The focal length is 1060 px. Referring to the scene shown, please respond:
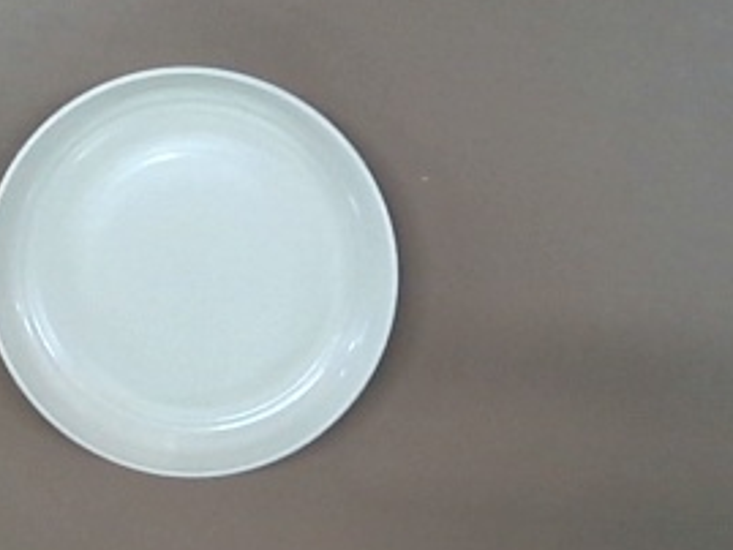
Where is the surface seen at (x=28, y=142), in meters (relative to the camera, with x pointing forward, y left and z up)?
(0.480, 0.157, 0.061)

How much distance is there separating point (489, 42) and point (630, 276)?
134 mm

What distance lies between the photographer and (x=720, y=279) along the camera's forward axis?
54.5 centimetres

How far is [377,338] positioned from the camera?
513 millimetres

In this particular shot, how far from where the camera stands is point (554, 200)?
1.745 feet

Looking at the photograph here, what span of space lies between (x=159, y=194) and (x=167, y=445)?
0.12m

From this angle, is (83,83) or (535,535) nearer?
(83,83)

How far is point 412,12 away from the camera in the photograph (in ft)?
1.68

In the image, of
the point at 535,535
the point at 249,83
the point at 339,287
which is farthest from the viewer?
the point at 535,535

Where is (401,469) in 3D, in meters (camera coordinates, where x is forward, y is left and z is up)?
(0.547, -0.018, -0.101)

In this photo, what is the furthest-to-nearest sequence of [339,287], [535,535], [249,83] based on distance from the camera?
[535,535] → [339,287] → [249,83]

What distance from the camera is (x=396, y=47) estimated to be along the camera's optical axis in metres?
0.51

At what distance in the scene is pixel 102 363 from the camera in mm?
521

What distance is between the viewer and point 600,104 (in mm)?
526

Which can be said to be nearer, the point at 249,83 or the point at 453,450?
the point at 249,83

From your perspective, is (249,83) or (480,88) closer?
(249,83)

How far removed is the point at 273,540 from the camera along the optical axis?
549 millimetres

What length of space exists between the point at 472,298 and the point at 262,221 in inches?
4.38

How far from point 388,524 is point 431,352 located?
0.10 meters

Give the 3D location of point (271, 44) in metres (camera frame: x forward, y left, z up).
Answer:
(0.508, 0.046, 0.109)

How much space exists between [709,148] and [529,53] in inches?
3.90

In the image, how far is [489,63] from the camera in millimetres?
519

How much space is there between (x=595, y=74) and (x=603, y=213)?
6.6cm
